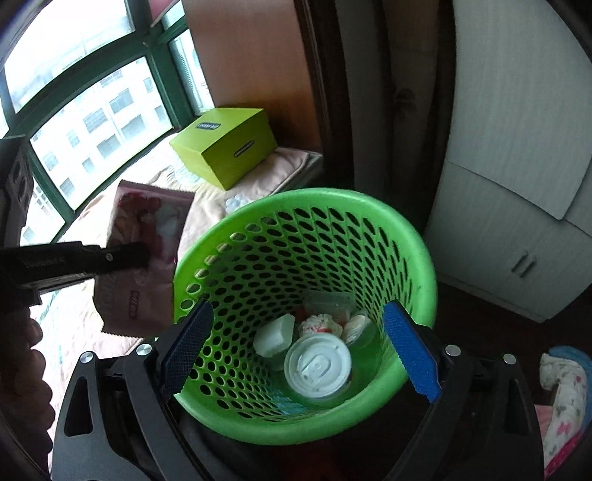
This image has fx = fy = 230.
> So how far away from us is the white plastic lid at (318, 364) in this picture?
Approximately 28.8 centimetres
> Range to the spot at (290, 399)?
Approximately 29.6 centimetres
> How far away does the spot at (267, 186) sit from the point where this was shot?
Approximately 35.9 centimetres
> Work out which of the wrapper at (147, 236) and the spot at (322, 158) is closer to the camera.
The wrapper at (147, 236)
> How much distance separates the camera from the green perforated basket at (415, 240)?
Approximately 17.5 centimetres
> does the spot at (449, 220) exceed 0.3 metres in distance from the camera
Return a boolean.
True
